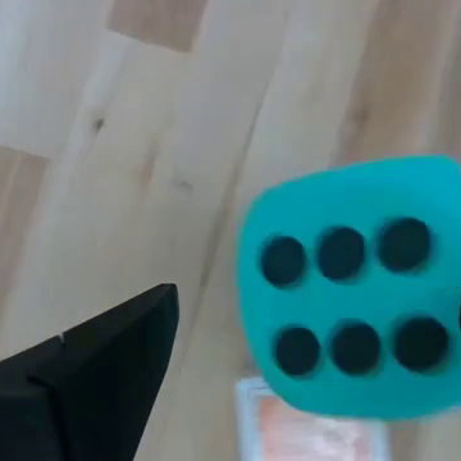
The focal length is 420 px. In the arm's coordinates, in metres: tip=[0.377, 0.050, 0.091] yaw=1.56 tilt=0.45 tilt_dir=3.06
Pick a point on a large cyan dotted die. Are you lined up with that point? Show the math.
Large cyan dotted die: at (363, 260)
Where the gripper would land: (315, 299)
Gap right in the image: about 0.013 m
Gap up in the image: about 0.011 m
Image right, in the arm's axes = (cos(yaw), sin(yaw)) = (cos(1.56), sin(1.56)) = (0.011, 1.000)
Image up, in the arm's axes = (-sin(yaw), cos(yaw)) = (-1.000, 0.011)
Move = gap right * image right + gap up * image up = 0.013 * (0.011, 1.000) + 0.011 * (-1.000, 0.011) = (-0.011, 0.013) m
New position = tip + move = (0.377, 0.050) + (-0.011, 0.013) = (0.366, 0.063) m
Distance to move = sqrt((-0.011)^2 + 0.013^2) = 0.017 m
Lined up (within 0.02 m)? 0.017 < 0.02, so yes
